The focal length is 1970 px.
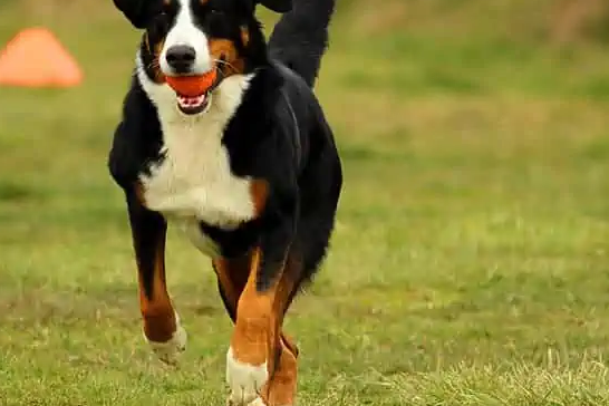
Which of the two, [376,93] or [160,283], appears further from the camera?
[376,93]

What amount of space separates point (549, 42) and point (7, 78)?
4882 mm

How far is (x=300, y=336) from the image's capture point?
773 cm

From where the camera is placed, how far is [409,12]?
63.5ft

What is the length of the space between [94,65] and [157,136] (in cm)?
1246

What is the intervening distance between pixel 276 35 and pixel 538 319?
70.6 inches

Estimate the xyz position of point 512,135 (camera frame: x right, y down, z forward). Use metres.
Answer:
(1.45, -0.47, 13.77)

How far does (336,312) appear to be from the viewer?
821 cm

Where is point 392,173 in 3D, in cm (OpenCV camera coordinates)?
(55, -18, 1231)

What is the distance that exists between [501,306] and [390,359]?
3.78 feet

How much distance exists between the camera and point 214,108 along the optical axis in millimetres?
5857

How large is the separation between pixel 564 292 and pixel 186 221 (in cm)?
295

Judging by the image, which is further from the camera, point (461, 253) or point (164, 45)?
point (461, 253)

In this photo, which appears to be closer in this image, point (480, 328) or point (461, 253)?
point (480, 328)

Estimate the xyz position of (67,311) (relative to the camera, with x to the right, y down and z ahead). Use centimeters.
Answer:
(-98, 45, 813)

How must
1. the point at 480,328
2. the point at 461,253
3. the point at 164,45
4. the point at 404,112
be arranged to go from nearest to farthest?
1. the point at 164,45
2. the point at 480,328
3. the point at 461,253
4. the point at 404,112

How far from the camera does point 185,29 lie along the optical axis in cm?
571

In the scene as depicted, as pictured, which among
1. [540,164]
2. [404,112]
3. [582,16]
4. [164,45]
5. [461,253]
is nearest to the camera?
[164,45]

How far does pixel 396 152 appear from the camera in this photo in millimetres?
12960

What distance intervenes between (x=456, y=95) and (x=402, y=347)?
8.52 m

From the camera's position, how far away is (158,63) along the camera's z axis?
576 centimetres

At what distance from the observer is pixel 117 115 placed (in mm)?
14926

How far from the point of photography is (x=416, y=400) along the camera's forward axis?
241 inches
